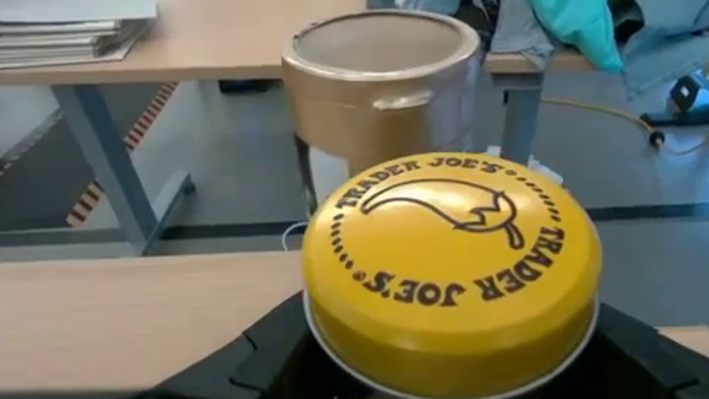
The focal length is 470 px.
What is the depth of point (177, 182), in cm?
178.3
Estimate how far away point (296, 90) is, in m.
0.137
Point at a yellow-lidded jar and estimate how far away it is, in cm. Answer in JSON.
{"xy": [451, 266], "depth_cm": 7.3}
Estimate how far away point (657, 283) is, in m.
1.448
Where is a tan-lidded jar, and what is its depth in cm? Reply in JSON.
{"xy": [380, 87], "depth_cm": 12.5}
